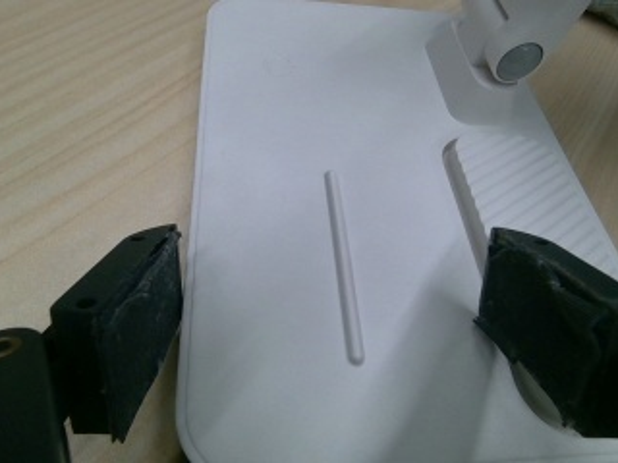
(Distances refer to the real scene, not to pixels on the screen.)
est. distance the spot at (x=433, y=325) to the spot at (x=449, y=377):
0.5 inches
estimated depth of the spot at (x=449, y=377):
3.6 inches
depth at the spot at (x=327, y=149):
4.9 inches
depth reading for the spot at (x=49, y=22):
6.2 inches
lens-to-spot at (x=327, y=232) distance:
4.1 inches
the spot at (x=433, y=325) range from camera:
3.8 inches
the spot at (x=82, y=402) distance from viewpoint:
2.4 inches
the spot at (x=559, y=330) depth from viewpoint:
2.9 inches
